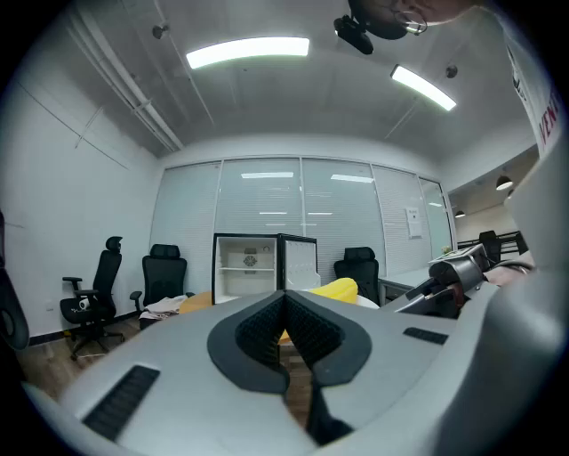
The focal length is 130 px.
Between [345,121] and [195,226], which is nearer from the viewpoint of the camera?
[195,226]

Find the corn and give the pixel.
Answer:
[332, 289]

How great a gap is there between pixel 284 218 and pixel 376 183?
1.447m

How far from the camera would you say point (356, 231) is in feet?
4.963

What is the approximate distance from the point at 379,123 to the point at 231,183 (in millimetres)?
2923

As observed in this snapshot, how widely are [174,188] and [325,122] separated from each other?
261.4 cm

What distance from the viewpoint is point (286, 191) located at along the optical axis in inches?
62.99

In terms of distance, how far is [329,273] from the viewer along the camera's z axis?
1403mm

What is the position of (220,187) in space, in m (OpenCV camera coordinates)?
(-0.829, -0.502, 1.601)

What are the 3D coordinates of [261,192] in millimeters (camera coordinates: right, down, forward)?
(-273, -408, 1593)

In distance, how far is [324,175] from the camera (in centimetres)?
165.8

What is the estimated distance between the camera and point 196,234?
1.465 meters

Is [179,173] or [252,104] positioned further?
[252,104]

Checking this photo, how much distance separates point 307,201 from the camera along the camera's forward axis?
1.572 meters

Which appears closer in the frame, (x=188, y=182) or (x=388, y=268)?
(x=388, y=268)

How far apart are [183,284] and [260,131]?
239.4 centimetres

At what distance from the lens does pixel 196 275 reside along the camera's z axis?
1.363m

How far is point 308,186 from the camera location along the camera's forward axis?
5.300 feet
